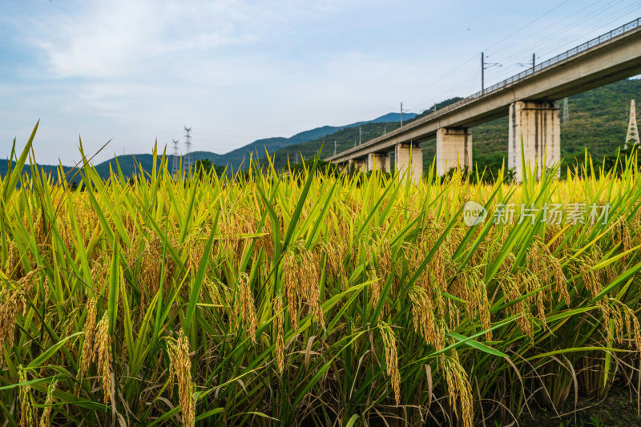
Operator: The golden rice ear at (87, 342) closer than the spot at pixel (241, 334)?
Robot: yes
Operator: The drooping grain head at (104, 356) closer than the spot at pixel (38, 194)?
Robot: yes
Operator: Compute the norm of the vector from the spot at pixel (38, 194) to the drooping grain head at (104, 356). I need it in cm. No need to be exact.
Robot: 61 cm
